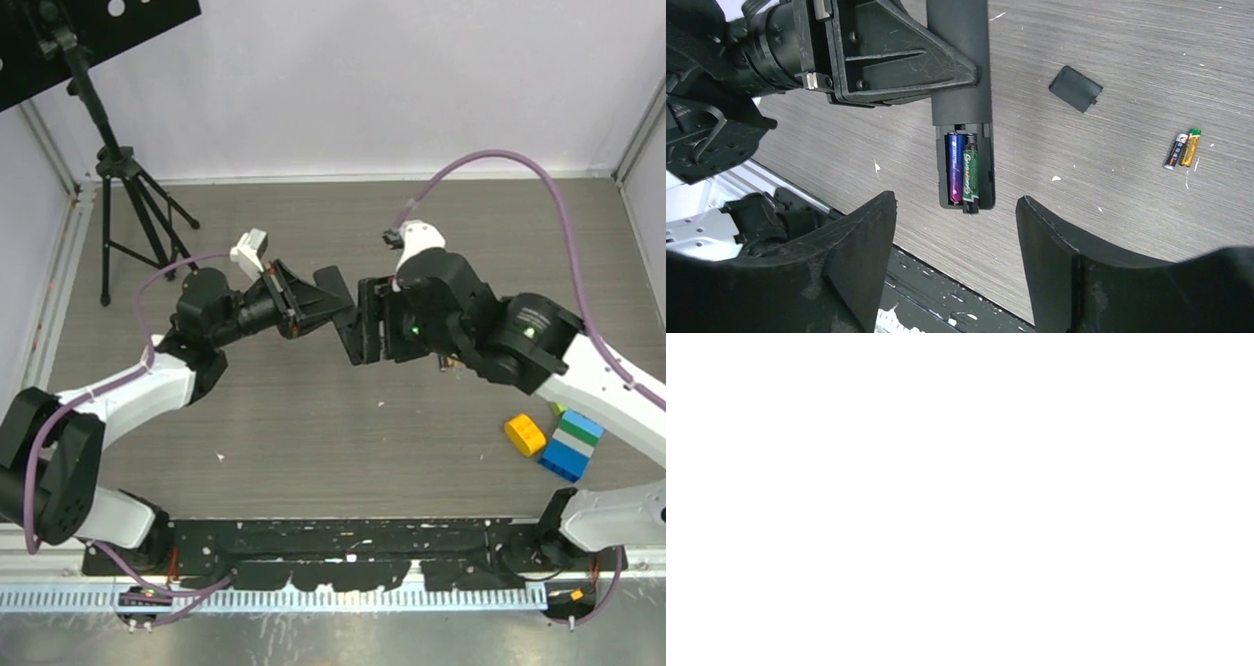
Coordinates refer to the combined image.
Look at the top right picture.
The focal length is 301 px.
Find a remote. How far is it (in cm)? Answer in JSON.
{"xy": [961, 106], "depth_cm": 18.4}
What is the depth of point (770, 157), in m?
0.58
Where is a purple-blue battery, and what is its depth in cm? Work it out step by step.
Pixel: (955, 163)
Endpoints: (956, 133), (956, 204)
Apparent span = 204 - 133 = 71 px
Actual span ≈ 4.5 cm
Distance = focal length * actual span / apparent span = 301 * 4.5 / 71 = 19.1 cm
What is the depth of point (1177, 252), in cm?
34.0
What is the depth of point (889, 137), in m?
0.48
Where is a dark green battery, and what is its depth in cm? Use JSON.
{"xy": [970, 174], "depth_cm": 18.5}
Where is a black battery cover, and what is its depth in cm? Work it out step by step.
Pixel: (1076, 87)
Endpoints: (1056, 76), (1096, 102)
Apparent span = sqrt((1096 - 1056)^2 + (102 - 76)^2) = 48 px
Actual span ≈ 6.0 cm
Distance = focal length * actual span / apparent span = 301 * 6.0 / 48 = 37.6 cm
